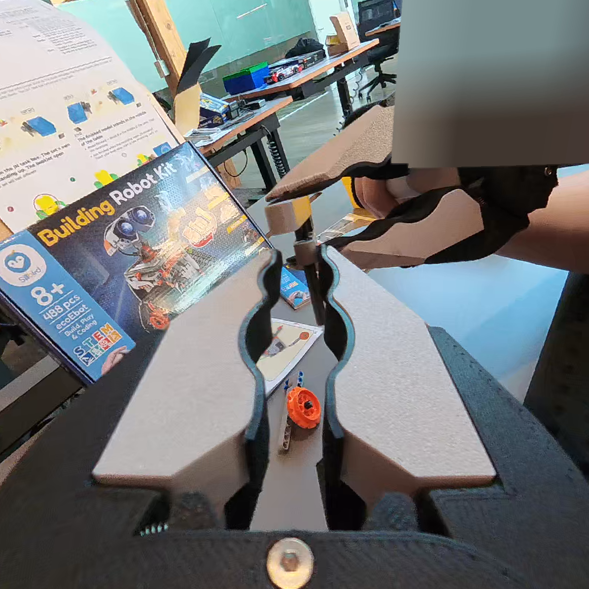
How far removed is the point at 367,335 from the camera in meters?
0.093

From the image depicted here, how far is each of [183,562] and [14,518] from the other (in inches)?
1.14

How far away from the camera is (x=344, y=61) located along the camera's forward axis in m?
2.753

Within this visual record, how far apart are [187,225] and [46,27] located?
0.357 metres

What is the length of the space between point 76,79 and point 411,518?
2.272ft

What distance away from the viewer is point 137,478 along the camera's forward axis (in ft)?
0.214

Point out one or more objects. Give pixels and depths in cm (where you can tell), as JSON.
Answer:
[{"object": "orange wheel", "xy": [303, 405], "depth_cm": 37.7}, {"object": "booklet", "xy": [285, 352], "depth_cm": 48.1}, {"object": "kit box", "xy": [116, 275], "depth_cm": 48.0}, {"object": "black axle", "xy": [313, 285]}]

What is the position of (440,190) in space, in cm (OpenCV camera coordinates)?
(7.0, -5.0, 18.8)

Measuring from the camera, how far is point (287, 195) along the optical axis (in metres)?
0.160

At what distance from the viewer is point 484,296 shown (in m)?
0.449

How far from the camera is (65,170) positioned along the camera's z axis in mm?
543

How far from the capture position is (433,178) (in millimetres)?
212

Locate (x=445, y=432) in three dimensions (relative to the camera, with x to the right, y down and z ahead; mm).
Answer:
(27, 24, 71)

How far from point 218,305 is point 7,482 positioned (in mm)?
54

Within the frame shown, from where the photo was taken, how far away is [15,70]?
1.721ft
